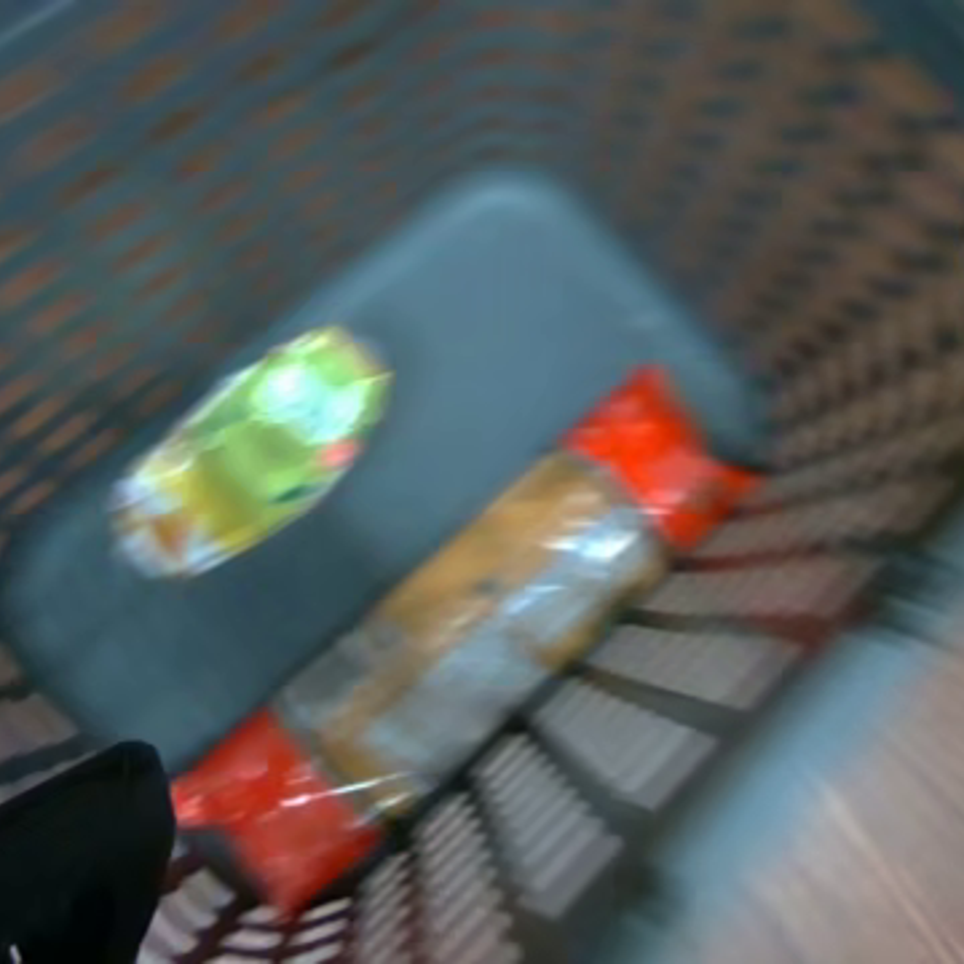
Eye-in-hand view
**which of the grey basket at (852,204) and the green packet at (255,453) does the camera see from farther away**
The green packet

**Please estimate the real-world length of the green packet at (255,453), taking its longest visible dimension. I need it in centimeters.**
~13.9 cm

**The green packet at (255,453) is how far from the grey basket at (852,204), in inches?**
~11.0 in

